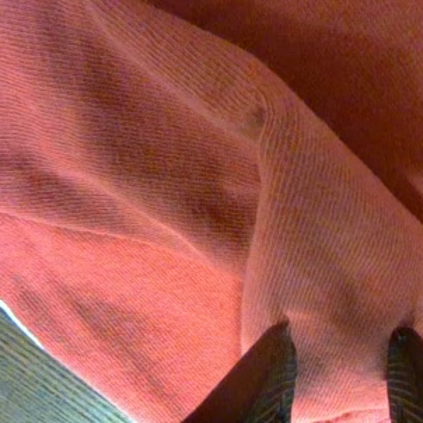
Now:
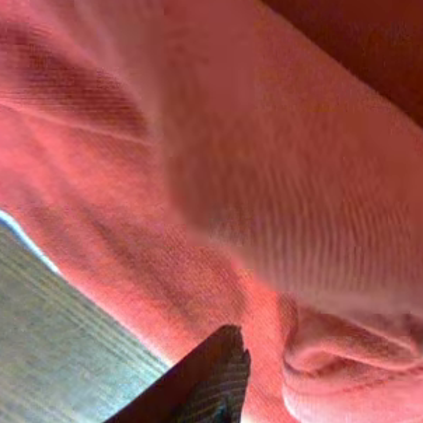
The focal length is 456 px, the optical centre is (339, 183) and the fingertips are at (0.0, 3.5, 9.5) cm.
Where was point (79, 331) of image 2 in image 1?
[54, 398]
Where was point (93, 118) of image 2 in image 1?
[78, 218]
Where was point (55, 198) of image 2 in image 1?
[41, 283]
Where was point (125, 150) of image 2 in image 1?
[102, 243]
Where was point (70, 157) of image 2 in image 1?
[56, 251]
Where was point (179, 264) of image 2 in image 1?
[146, 335]
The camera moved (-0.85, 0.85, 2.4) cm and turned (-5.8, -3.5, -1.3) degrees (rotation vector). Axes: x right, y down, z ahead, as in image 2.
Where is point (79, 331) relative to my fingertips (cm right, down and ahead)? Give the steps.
Match in image 1: (54, 398)
Lens distortion: small
With the camera's turn undone = (54, 398) rotated by (5.8, 3.5, 1.3) degrees = (98, 332)
Disparity in x = 98 - 79 = 19 px
Pixels from centre = 98 - 339 = -241 px
Depth = (focal length * move right - pixels from centre * move ahead) / disparity = (456 * (-0.85) - (-241) * 2.4) / 19 = (-387.6 - (-578.4)) / 19 = 190.8 / 19 = 10.0 cm
Right of the camera = (x - centre x) * depth / focal length = (79 - 339) * 10.0 / 456 = -5.7 cm
Down from the camera = (y - centre y) * depth / focal length = (331 - 183) * 10.0 / 456 = 3.2 cm
From the fingertips = (right, down, depth) - fingertips = (-5.7, 3.2, 10.0) - (0.0, 3.5, 9.5) = (-5.7, -0.3, 0.5) cm
Between the fingers? no
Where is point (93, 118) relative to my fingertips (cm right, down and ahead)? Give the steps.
Match in image 1: (78, 218)
Lens distortion: small
With the camera's turn undone = (78, 218) rotated by (5.8, 3.5, 1.3) degrees = (114, 166)
Disparity in y = 166 - 118 = 48 px
Pixels from centre = 166 - 183 = -17 px
Depth = (focal length * move down - pixels from centre * move ahead) / disparity = (456 * 0.85 - (-17) * 2.4) / 48 = (387.6 - (-40.8)) / 48 = 428.4 / 48 = 8.9 cm
Right of the camera = (x - centre x) * depth / focal length = (93 - 339) * 8.9 / 456 = -4.8 cm
Down from the camera = (y - centre y) * depth / focal length = (118 - 183) * 8.9 / 456 = -1.3 cm
From the fingertips = (right, down, depth) - fingertips = (-4.8, -1.3, 8.9) - (0.0, 3.5, 9.5) = (-4.8, -4.8, -0.6) cm
Between the fingers? no
